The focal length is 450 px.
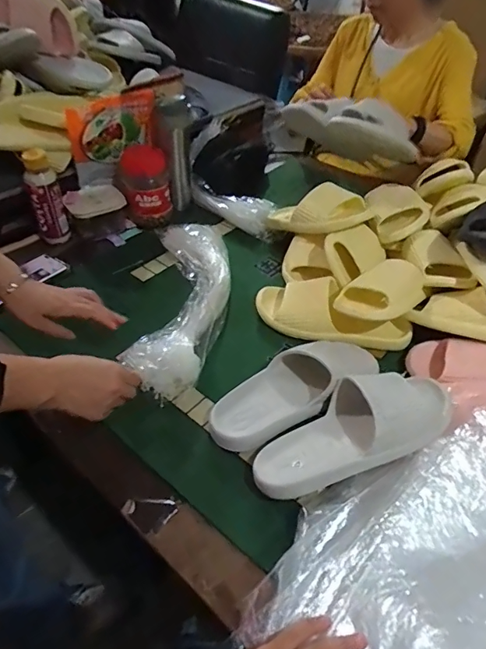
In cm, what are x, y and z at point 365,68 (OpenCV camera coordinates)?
(30.4, -63.4, 110.6)

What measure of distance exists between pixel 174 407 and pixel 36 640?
0.54m

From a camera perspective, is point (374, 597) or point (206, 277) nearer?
point (374, 597)

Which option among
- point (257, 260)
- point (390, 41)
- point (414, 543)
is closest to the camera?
point (414, 543)

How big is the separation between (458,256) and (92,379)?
59.3 cm

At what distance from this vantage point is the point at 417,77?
104.9 centimetres

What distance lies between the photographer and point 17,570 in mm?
774

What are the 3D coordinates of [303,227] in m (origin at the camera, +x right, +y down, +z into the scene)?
(0.109, -0.176, 0.806)

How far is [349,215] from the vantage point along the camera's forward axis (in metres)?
0.79

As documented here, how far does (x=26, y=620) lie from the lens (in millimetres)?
763

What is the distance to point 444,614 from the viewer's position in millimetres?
418

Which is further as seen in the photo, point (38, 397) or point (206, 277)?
point (206, 277)

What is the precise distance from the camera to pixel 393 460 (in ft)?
1.67

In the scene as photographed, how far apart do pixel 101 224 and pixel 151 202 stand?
0.11m

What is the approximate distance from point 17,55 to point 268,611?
40.58 inches

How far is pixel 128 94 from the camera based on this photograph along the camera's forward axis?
82.8cm

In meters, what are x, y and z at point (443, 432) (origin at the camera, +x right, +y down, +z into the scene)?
(0.241, 0.130, 0.531)

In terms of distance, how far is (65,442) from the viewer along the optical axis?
23.82 inches

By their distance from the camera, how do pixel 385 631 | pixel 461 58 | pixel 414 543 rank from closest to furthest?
pixel 385 631
pixel 414 543
pixel 461 58

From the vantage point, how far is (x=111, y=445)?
618 mm

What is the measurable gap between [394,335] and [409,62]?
73.7 centimetres

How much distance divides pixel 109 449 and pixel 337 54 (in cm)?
109.8

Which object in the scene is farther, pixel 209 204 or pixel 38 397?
pixel 209 204
